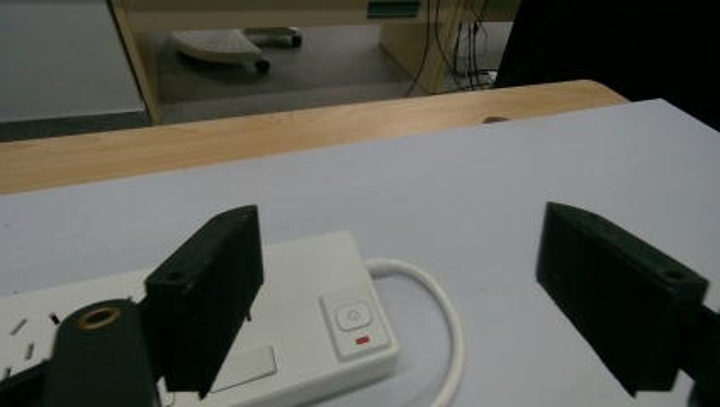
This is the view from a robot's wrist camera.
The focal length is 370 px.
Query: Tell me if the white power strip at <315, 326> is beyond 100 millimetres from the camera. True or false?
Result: True
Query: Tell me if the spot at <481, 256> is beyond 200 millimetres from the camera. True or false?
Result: True
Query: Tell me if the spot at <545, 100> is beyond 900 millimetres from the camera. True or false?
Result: False
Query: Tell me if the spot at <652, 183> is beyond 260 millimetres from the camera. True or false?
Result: True
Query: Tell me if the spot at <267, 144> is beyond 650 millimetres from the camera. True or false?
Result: False
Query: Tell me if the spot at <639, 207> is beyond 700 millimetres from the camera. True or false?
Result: False
